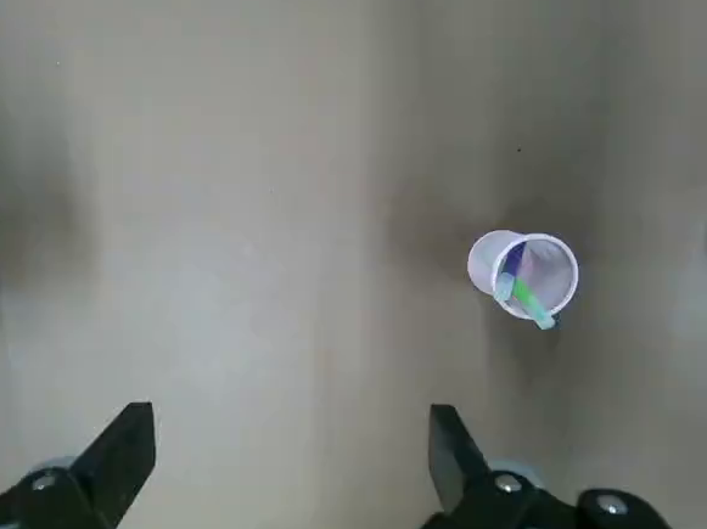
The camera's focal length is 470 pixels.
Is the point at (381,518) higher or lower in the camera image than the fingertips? lower
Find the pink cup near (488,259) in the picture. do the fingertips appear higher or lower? lower
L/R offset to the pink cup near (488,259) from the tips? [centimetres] right 18.5 cm
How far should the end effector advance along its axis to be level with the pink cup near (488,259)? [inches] 14.3 in
